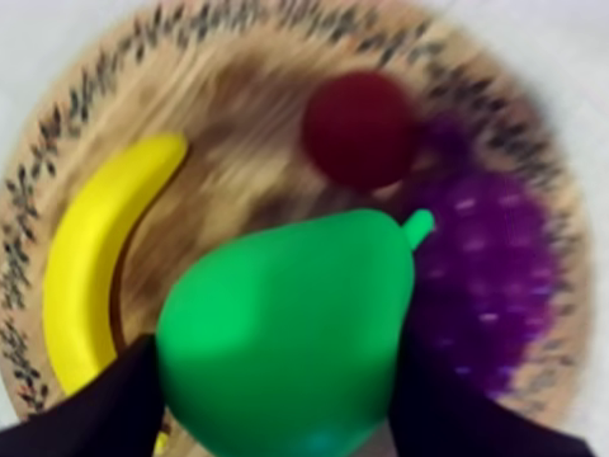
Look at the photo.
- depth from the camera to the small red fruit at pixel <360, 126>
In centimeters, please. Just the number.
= 17.5
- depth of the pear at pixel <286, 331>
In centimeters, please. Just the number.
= 10.6
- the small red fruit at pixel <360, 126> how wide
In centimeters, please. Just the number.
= 4.5
